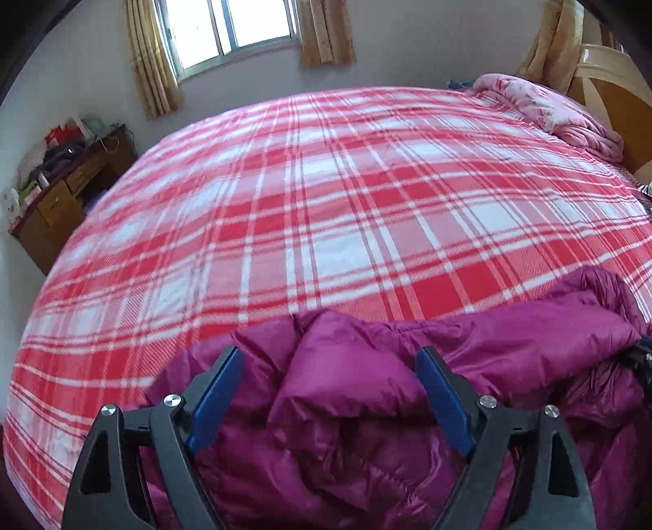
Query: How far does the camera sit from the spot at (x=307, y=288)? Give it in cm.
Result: 18.3 cm
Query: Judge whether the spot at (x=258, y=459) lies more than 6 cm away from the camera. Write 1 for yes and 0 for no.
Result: 1
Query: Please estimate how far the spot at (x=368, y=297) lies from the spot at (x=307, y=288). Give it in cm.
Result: 4.5 cm
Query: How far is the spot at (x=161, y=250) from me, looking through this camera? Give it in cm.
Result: 24.4 cm
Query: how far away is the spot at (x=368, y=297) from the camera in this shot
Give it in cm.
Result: 17.2 cm
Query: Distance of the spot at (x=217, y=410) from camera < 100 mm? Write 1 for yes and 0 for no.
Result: 1
